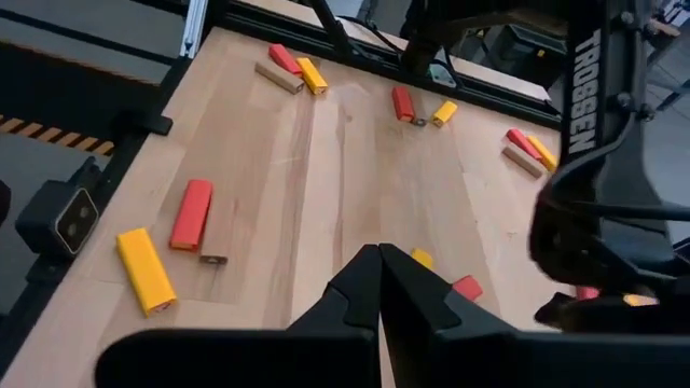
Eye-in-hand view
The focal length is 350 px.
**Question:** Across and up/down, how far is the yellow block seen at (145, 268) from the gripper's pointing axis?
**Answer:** Left 17.6 cm and down 9.9 cm.

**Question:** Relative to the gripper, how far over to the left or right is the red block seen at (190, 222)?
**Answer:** Left 15.6 cm.

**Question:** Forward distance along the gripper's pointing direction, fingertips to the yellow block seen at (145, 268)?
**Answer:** Around 14.7 cm.

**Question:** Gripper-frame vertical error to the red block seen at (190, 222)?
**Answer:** Down 8.1 cm.

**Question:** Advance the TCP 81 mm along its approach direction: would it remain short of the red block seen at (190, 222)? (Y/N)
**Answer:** Y.

